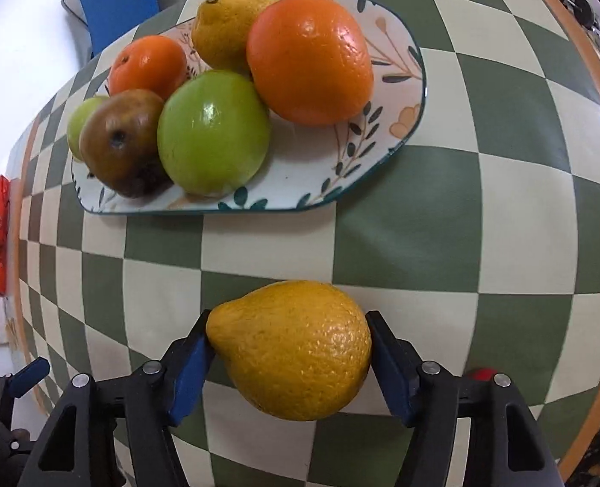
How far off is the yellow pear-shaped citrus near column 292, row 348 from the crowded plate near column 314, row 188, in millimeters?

67 mm

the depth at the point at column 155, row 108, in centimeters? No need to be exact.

11 cm

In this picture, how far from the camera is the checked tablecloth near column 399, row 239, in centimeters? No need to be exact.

12 cm

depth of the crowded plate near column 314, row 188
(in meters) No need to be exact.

0.11 m

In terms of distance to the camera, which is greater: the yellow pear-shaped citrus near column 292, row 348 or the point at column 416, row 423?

the yellow pear-shaped citrus near column 292, row 348

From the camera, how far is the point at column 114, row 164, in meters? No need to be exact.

0.10 m

